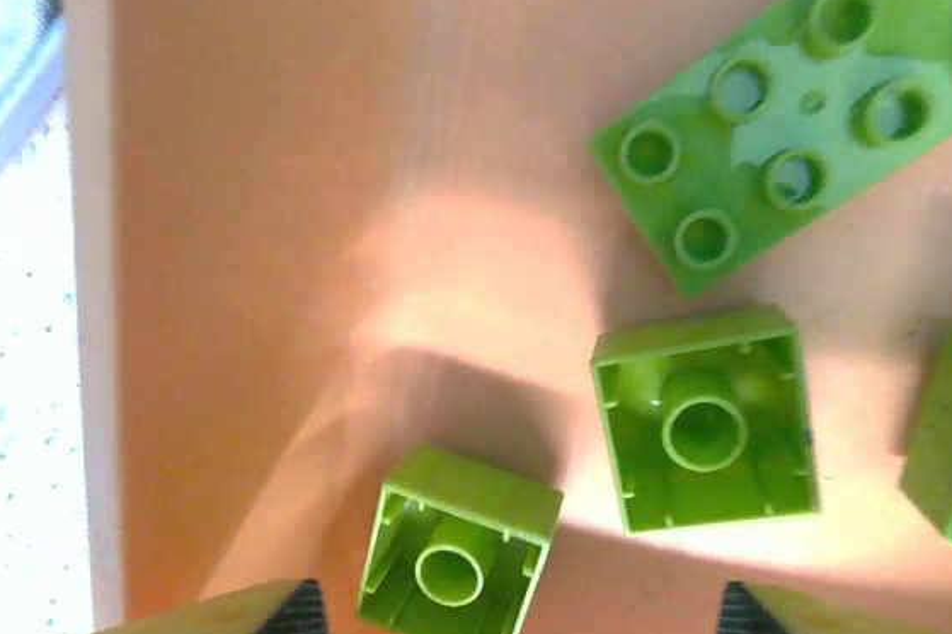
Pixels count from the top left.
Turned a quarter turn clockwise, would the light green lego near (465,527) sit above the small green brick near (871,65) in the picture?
Yes
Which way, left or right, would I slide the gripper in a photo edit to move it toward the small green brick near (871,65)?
Right
